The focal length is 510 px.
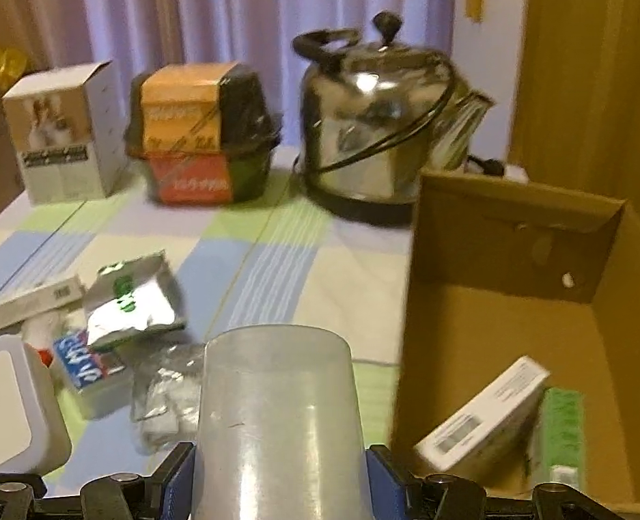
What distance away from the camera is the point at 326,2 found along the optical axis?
1454 mm

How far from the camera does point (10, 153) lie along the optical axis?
1.403 m

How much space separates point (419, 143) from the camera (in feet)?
1.851

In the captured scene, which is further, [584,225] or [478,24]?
[478,24]

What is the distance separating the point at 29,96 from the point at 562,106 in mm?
788

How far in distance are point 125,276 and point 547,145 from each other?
2.194 feet

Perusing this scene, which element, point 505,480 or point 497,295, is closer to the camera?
point 505,480

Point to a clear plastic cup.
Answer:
[281, 441]

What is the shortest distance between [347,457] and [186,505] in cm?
4.3

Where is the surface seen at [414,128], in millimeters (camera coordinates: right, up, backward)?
(107, 149, -554)

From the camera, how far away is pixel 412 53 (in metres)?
0.529

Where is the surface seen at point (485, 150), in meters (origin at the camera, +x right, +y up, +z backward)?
(0.302, 0.205, -0.884)

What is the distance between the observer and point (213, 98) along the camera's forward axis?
0.578 m

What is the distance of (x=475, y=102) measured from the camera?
0.494m

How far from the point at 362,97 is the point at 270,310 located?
0.265 meters

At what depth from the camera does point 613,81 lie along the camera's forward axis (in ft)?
2.234

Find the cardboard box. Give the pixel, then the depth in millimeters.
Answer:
(619, 298), 434 millimeters

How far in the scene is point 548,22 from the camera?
2.147 feet
